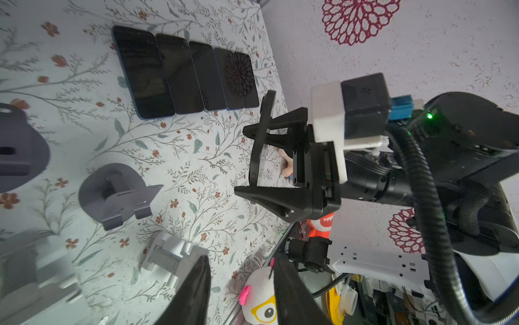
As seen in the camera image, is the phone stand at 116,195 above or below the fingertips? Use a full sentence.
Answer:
In the camera image, the phone stand at 116,195 is above the fingertips.
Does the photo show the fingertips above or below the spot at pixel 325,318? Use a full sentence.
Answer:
In the photo, the fingertips are above the spot at pixel 325,318.
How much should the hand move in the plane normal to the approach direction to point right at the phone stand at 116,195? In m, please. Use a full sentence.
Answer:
It's 0.132 m left and 0.029 m down in the gripper's frame.
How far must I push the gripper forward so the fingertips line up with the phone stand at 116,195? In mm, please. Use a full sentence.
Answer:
The forward distance from the fingertips along the gripper's axis to the phone stand at 116,195 is 96 mm.
